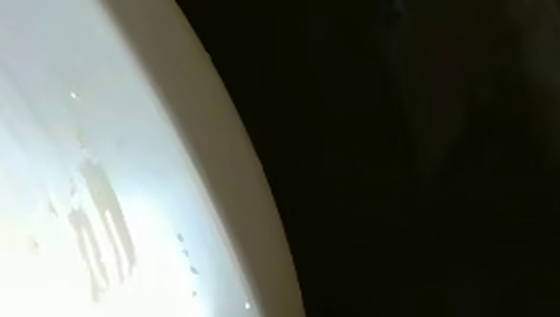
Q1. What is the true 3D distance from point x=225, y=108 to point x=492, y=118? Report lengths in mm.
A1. ~34 millimetres

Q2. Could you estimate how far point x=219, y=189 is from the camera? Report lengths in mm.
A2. Approximately 86 millimetres.

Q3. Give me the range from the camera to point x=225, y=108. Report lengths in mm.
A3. 91 millimetres, roughly.

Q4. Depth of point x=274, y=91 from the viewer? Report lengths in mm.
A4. 89 millimetres from the camera.

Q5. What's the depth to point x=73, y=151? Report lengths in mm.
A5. Close to 103 millimetres.

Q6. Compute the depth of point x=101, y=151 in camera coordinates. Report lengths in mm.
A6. About 101 millimetres.

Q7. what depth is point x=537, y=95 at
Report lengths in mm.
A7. 72 millimetres.

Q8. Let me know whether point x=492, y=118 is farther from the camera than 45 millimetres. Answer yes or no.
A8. yes

